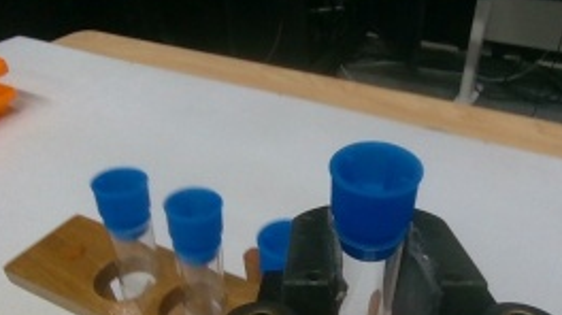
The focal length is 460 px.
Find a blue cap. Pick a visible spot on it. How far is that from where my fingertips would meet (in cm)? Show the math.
Where the fingertips would meet: pixel (355, 259), depth ≈ 11.2 cm
Blue cap: pixel (373, 167), depth ≈ 8.0 cm
Forward = object depth - fingertip depth = 8.0 - 11.2 = -3.2 cm
Right of the fingertips ≈ 0.1 cm
Down from the fingertips ≈ -1.8 cm
Straight-line distance = sqrt(forward^2 + right^2 + down^2) = sqrt((-3.2)^2 + 0.1^2 + (-1.8)^2) = 3.7 cm
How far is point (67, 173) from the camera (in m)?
0.360
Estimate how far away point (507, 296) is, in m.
0.259
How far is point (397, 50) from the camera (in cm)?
177.9
